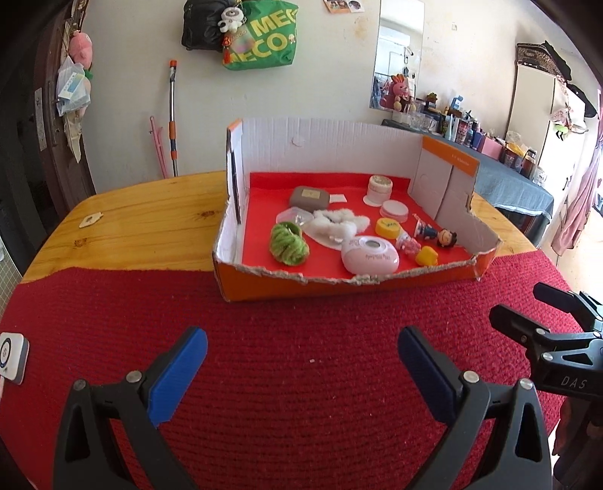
- Estimate the distance from the camera to point (153, 91).
- Point (153, 91) is at a depth of 75.8 cm.
- In this picture, how far from the camera is point (295, 320)?
- The distance between the camera and point (295, 320) comes out to 16.9 cm.
- Report the depth value at point (336, 107).
- The camera sees point (336, 107) at a depth of 104.5 cm.
- depth from camera for point (185, 427)
- The photo places point (185, 427) at a depth of 10.1 cm.
- I want to know how far point (295, 320) is from point (421, 302).
- The actual distance between point (295, 320) and point (421, 302) is close to 11.3 cm.
